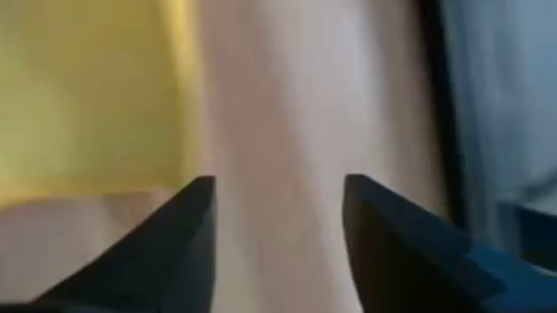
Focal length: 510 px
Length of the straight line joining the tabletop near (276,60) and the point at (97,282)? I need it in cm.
13.1 centimeters

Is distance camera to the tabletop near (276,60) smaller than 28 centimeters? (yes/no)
yes

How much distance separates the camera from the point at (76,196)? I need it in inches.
5.8 inches

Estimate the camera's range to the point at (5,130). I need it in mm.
133 millimeters

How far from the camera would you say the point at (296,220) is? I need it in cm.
19.7 centimeters

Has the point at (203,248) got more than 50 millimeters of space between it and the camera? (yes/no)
yes

